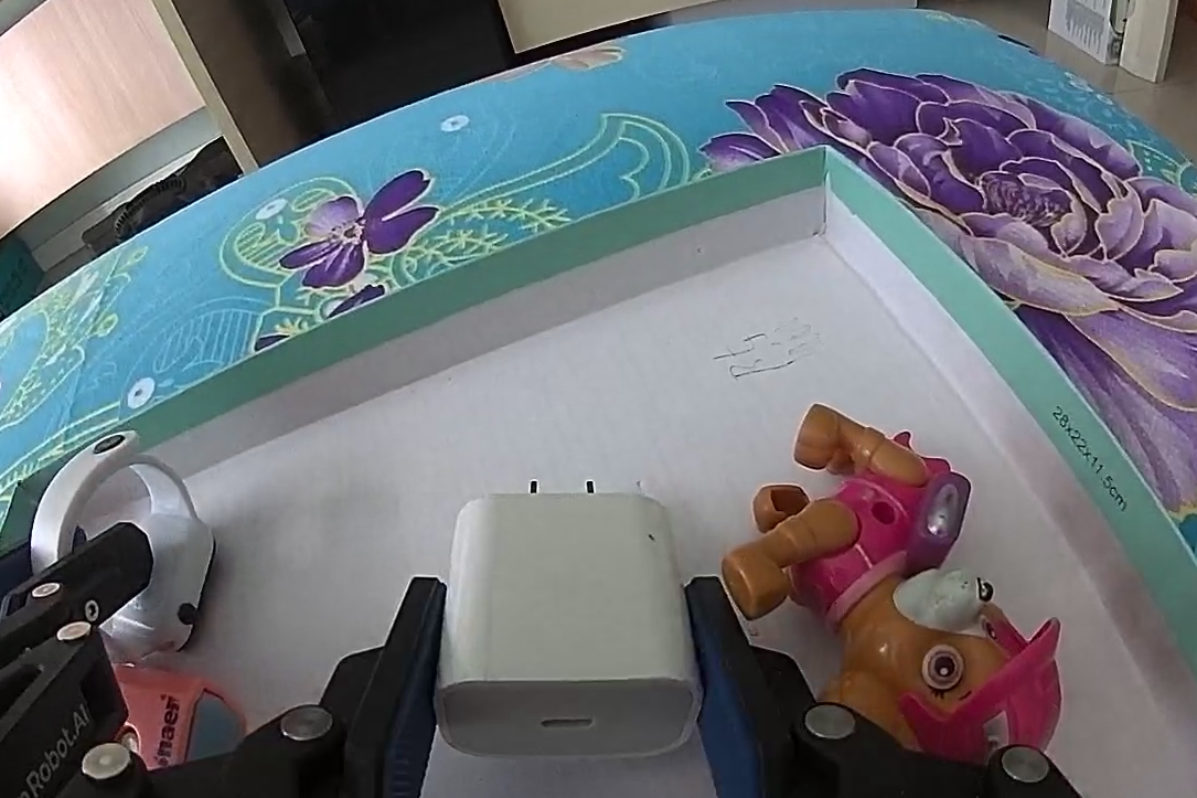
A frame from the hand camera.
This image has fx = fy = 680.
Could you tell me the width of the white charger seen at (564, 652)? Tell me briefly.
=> Around 1.5 in across.
